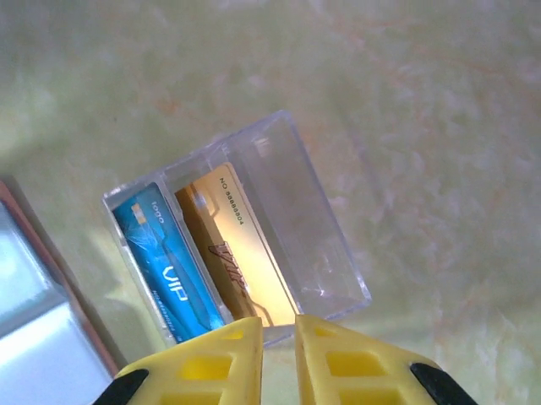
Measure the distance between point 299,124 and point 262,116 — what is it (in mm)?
26

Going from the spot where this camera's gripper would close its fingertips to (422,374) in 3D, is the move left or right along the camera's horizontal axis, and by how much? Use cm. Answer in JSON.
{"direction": "right", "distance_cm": 2.6}

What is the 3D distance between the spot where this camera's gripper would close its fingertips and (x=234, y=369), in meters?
0.031

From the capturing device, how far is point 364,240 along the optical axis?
22.6 cm

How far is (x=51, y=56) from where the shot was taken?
0.202 meters

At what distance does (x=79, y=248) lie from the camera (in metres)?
0.204

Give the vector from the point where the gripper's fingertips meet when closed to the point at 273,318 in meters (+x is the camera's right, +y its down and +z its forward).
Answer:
(-0.001, 0.023, 0.076)

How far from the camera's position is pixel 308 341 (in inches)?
2.90

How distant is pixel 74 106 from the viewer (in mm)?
204

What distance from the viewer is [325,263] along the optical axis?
0.222m

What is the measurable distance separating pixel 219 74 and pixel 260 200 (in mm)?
87

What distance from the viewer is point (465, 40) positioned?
0.236 metres

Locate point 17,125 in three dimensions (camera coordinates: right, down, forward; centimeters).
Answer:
(-15.7, -4.8, 20.0)

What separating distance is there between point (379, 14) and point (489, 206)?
0.158 metres

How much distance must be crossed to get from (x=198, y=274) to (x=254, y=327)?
0.092 m

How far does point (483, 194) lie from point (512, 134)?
0.050 meters

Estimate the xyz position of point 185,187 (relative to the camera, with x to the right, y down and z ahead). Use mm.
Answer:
(-47, -8, 177)

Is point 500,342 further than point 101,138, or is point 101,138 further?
point 500,342

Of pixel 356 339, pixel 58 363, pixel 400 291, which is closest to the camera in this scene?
pixel 356 339

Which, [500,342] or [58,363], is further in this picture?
[500,342]

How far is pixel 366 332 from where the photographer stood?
22.6 cm

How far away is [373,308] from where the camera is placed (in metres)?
0.227

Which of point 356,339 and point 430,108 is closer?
point 356,339

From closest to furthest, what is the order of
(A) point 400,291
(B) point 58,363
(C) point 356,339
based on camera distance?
(C) point 356,339, (B) point 58,363, (A) point 400,291

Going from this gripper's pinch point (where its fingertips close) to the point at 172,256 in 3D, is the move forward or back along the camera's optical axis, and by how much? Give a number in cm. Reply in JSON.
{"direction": "forward", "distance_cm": 8.2}

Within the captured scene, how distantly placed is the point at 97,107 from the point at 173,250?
108 mm

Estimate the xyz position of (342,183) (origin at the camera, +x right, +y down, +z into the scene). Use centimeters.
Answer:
(4.8, -1.3, 22.4)
